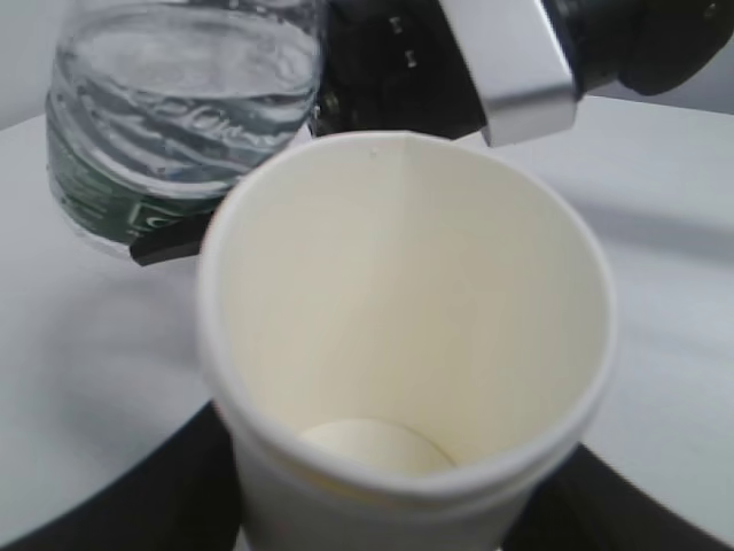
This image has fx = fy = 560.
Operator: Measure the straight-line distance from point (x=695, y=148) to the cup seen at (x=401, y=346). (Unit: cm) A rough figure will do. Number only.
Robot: 43
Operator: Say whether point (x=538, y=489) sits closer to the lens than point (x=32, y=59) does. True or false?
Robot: True
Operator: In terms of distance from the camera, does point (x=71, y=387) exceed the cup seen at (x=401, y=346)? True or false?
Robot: True
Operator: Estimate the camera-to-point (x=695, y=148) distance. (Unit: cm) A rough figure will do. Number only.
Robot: 46
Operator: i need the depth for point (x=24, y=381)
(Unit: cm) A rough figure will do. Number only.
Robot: 23
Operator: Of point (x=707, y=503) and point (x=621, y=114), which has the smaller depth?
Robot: point (x=707, y=503)
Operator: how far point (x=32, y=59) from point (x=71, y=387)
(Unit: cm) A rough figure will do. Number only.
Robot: 37
